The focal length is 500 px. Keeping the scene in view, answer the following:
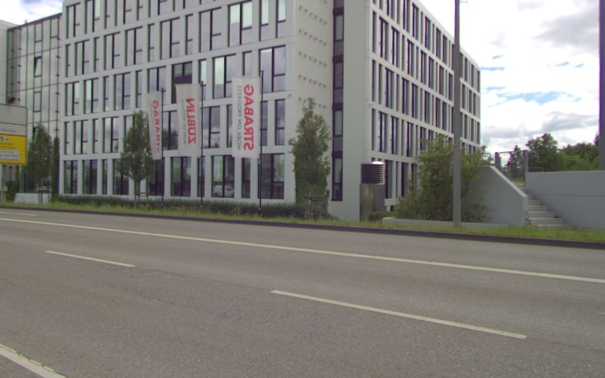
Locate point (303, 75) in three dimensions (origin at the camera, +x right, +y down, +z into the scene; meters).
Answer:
(0.05, -7.53, 34.14)

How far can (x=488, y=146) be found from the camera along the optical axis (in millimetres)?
18231

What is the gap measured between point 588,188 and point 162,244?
13.6 meters

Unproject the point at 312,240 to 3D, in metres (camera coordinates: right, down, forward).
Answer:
(0.21, 1.14, 11.57)

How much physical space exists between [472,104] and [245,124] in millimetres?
50924

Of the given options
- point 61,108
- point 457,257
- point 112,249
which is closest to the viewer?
point 457,257

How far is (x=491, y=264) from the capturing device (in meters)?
8.30

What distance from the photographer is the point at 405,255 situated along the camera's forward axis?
369 inches

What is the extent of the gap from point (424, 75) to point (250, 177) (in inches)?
939

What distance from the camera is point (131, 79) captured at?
3992 cm

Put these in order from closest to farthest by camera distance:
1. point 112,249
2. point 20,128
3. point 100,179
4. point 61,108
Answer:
1. point 112,249
2. point 20,128
3. point 100,179
4. point 61,108

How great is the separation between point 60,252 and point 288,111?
2413 centimetres

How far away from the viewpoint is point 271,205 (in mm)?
33208

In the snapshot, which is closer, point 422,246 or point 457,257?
point 457,257

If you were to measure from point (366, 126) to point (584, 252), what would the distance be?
1089 inches

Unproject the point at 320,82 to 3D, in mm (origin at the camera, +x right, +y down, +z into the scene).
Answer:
(1286, -7517, 36445)

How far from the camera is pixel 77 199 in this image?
4162cm

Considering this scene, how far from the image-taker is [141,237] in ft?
41.3

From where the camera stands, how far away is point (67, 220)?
1825cm

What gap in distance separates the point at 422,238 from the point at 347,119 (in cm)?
2625

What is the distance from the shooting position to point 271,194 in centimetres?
3337

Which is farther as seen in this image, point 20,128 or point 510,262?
point 20,128

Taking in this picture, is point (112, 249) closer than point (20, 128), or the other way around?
point (112, 249)
